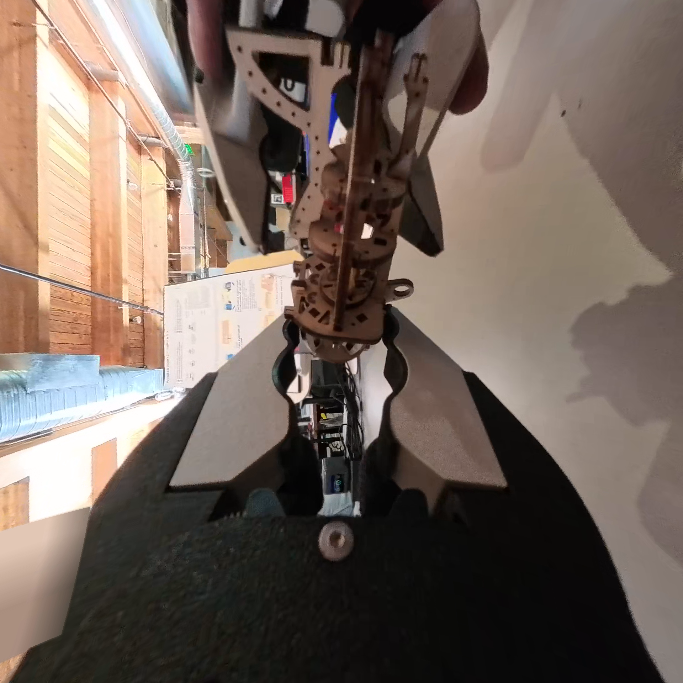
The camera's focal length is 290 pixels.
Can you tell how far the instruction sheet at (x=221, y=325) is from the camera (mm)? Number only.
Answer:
716
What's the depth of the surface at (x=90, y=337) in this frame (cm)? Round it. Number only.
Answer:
376
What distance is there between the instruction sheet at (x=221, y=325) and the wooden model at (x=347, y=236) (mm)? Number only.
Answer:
693
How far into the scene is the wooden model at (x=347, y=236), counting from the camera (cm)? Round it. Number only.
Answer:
9
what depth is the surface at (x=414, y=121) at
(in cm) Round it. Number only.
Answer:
8
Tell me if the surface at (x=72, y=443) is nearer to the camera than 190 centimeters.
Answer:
No
